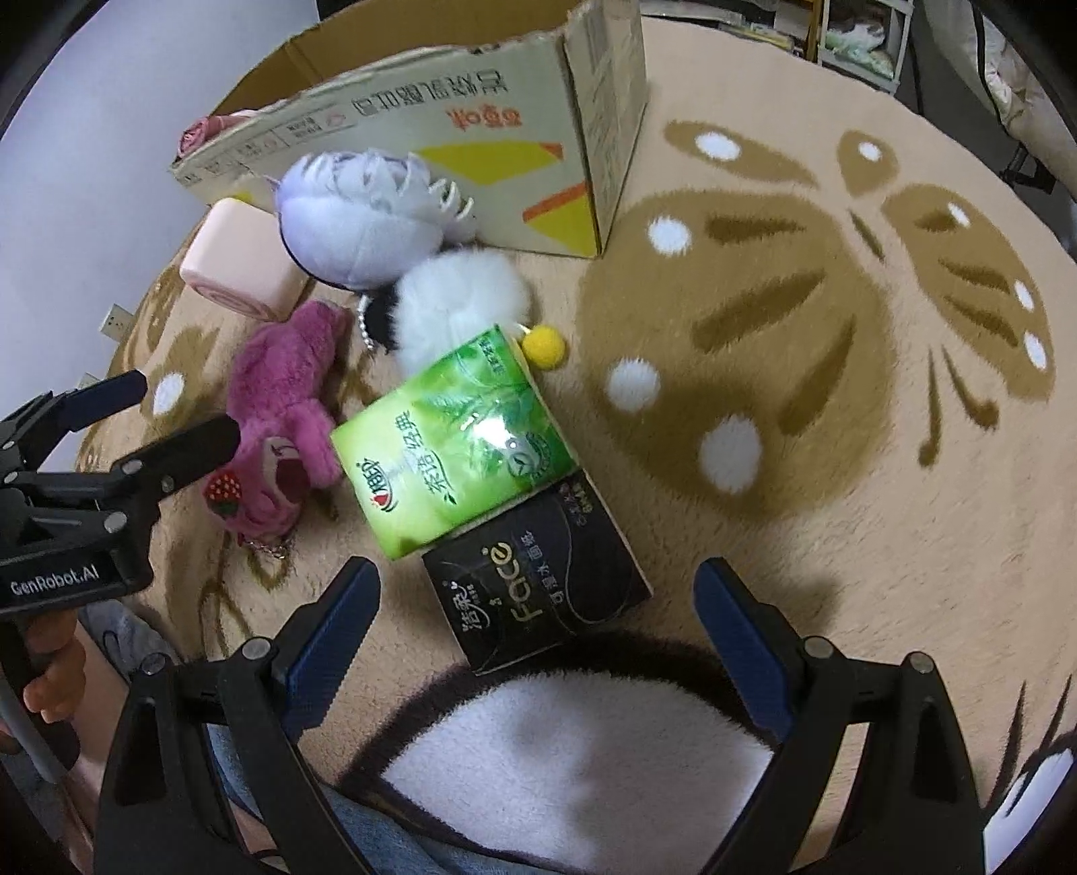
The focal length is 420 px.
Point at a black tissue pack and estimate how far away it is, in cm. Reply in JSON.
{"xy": [539, 593], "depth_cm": 12.2}
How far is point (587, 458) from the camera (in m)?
0.149
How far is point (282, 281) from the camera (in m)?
0.186
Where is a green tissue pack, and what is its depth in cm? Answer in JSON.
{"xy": [458, 445], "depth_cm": 12.7}
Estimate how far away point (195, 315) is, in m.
0.236
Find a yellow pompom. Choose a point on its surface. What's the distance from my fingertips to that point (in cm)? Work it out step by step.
Where the fingertips would meet: at (540, 561), depth ~ 12.9 cm
Yellow pompom: at (544, 345), depth ~ 14.7 cm
Forward = object depth - fingertip depth = 14.7 - 12.9 = 1.8 cm
Right of the fingertips ~ 0.1 cm
Down from the fingertips ~ -7.3 cm
Straight-line distance = sqrt(forward**2 + right**2 + down**2) = sqrt(1.8**2 + 0.1**2 + (-7.3)**2) = 7.5 cm
